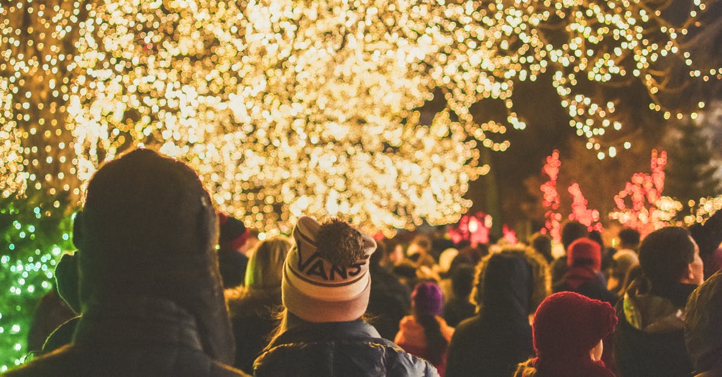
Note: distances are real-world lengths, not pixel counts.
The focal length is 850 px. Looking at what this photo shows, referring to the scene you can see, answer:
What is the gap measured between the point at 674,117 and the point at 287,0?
25644 millimetres

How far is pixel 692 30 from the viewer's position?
1135cm

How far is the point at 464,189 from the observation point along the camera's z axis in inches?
699

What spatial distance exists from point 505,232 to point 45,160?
17.9 m

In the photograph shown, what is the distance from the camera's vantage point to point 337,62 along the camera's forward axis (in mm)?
10820

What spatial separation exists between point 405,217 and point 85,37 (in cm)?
744

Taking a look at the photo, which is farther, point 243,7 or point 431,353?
point 243,7

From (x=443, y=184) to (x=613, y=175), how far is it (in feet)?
80.0

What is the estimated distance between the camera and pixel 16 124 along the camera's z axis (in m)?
7.80

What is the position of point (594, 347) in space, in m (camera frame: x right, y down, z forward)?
(0.98, 0.67, 3.59)

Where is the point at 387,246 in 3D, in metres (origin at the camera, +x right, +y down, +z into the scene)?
(0.54, 1.17, 17.11)

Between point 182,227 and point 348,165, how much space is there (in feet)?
33.6

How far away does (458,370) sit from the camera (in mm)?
4898

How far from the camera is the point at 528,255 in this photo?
5586mm

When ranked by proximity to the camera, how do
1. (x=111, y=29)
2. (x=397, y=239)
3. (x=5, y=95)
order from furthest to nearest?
1. (x=397, y=239)
2. (x=111, y=29)
3. (x=5, y=95)

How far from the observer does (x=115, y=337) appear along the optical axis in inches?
78.5

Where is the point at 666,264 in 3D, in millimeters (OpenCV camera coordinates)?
(1722, 427, 4793)

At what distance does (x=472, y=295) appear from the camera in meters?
5.28

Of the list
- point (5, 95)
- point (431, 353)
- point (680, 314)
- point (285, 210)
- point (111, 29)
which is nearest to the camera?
point (680, 314)

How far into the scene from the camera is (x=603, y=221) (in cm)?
3747

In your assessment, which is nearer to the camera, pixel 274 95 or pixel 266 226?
pixel 274 95

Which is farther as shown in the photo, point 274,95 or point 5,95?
point 274,95

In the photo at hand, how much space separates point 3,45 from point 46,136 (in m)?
0.90
